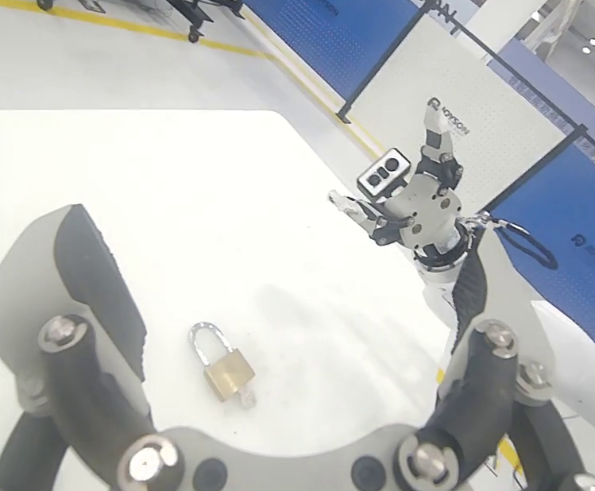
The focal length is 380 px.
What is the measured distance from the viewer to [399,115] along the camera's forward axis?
3153 millimetres

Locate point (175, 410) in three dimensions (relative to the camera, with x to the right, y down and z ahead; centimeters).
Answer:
(-10.3, 13.9, 33.0)

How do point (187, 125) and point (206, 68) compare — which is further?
point (206, 68)

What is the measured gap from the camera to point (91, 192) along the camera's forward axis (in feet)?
1.355

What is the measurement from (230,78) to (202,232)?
98.82 inches

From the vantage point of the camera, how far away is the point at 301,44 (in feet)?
11.246

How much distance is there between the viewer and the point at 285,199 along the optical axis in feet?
2.154

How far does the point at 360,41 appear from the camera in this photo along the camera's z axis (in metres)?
3.110

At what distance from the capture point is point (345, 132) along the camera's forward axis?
3.443 m

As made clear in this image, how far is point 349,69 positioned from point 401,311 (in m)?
3.091

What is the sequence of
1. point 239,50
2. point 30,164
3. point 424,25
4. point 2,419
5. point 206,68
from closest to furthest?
point 2,419
point 30,164
point 206,68
point 424,25
point 239,50

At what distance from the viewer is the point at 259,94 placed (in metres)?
2.781

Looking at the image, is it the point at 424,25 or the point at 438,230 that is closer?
the point at 438,230

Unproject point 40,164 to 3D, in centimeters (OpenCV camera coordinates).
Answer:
(-27.2, -8.5, 39.2)

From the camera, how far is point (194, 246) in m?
0.458

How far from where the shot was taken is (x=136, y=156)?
490mm

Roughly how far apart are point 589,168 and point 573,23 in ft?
15.095

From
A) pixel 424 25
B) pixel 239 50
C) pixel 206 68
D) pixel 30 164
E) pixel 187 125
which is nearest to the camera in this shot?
pixel 30 164

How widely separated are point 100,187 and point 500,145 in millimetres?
3071

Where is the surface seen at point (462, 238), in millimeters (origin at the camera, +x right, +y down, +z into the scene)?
(179, -7, 407)

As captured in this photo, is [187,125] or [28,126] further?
[187,125]

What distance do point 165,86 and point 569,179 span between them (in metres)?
2.850

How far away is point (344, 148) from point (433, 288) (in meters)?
2.821
